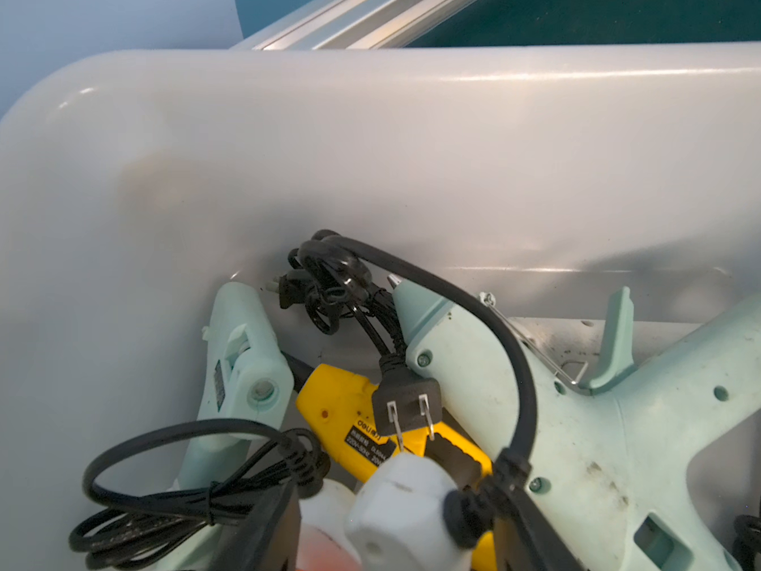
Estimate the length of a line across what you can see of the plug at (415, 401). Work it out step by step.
Actual size: about 2.6 cm
Edge pixels: (373, 406), (441, 398)
Apparent size = sqrt((441 - 373)^2 + (406 - 398)^2) = 68 px
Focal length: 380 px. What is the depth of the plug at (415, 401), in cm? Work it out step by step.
Depth = focal length * actual size / apparent size = 380 * 2.6 / 68 = 14.5 cm
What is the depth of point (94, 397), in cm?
14.6
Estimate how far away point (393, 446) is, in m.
0.15
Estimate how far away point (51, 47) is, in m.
0.17
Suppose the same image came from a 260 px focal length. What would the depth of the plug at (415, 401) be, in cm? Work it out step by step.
Depth = focal length * actual size / apparent size = 260 * 2.6 / 68 = 9.9 cm
